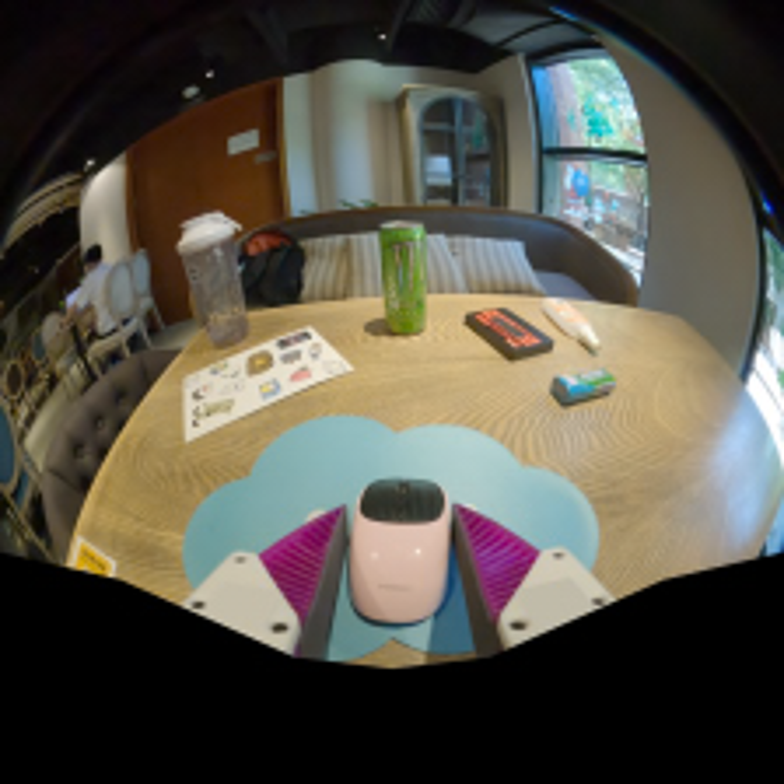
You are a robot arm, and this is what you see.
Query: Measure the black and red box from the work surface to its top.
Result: 0.017m
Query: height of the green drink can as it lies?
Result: 0.145m
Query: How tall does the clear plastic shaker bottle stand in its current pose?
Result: 0.200m
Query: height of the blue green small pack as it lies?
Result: 0.021m
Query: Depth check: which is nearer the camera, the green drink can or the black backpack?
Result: the green drink can
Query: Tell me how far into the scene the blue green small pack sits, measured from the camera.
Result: 0.282m
